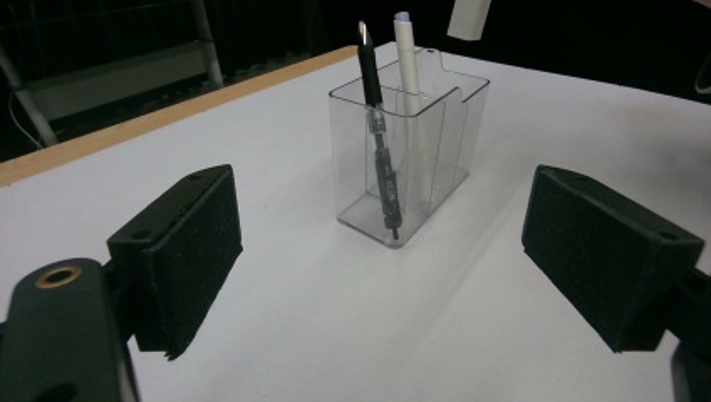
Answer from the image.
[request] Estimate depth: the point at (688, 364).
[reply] 6.3 centimetres
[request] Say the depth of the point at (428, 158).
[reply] 23.6 centimetres
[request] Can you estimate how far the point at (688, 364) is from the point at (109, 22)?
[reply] 224.5 centimetres
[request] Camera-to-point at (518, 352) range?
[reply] 19.8 centimetres
